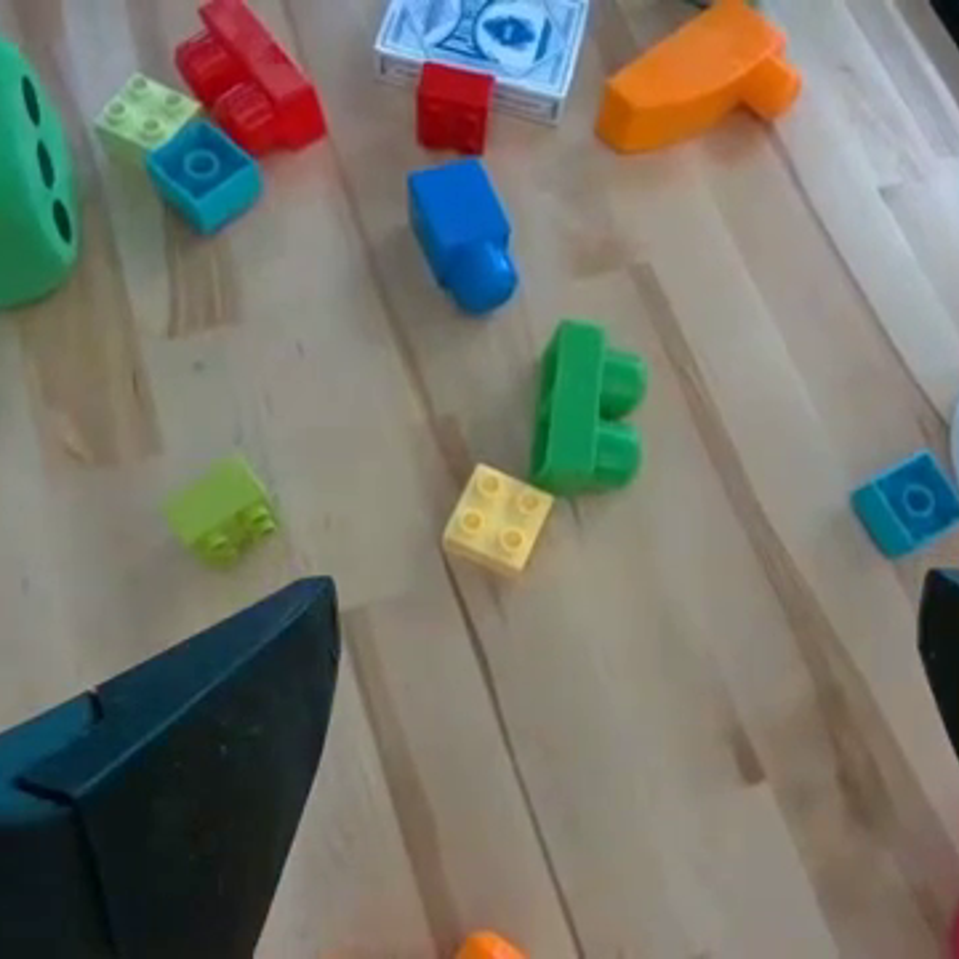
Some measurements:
<question>Grasp planning: width of the blue brick near (459,230)? Answer in m. Tell me briefly.</question>
<answer>I'd estimate 0.036 m.</answer>
<question>Grasp planning: width of the yellow brick near (496,520)? Answer in m. Tell me briefly.</question>
<answer>I'd estimate 0.031 m.</answer>
<question>Need the green brick near (579,408)'s length. Answer in m. Tell me briefly.</question>
<answer>0.069 m.</answer>
<question>how long is the blue brick near (459,230) actually, not in the image
Answer in m. Tell me briefly.</question>
<answer>Maybe 0.064 m.</answer>
